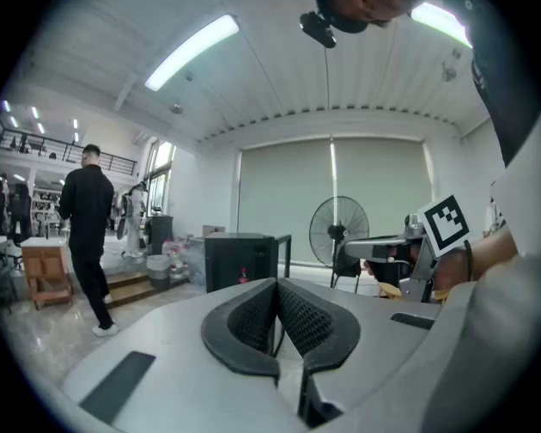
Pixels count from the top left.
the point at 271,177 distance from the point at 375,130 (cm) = 198.1
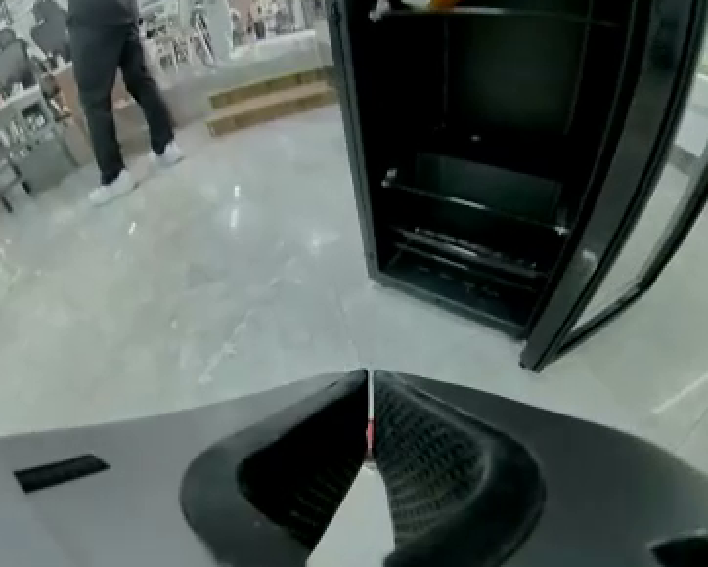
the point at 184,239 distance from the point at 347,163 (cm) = 69.4
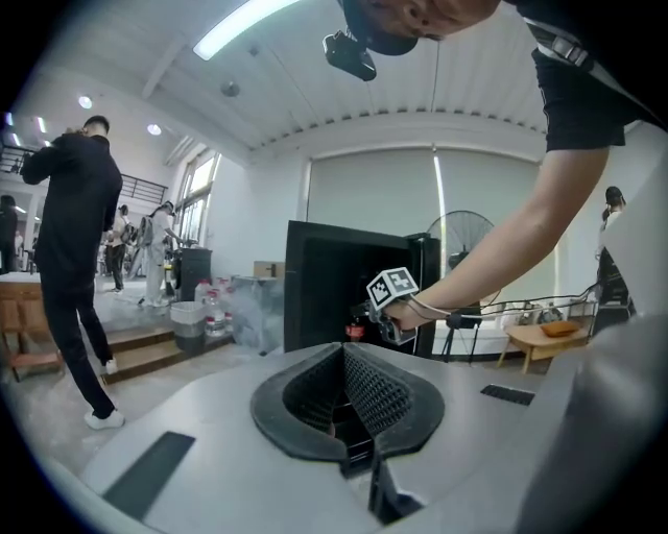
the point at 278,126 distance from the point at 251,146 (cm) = 66.8
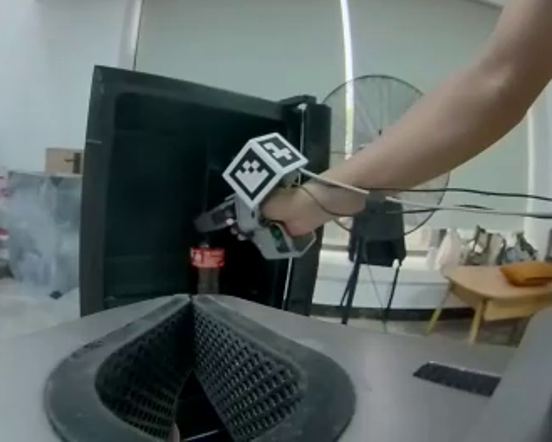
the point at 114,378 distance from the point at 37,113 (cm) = 254.1
